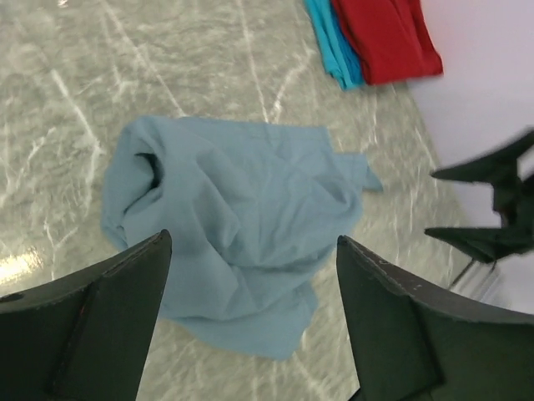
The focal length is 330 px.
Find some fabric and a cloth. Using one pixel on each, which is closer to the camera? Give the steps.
Fabric: pixel (340, 58), depth ≈ 56.7 cm
Cloth: pixel (254, 200), depth ≈ 38.2 cm
Compare the depths: 38.2 < 56.7
Closer to the camera: cloth
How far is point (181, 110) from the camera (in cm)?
41.7
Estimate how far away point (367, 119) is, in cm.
60.7
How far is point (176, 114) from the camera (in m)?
0.412
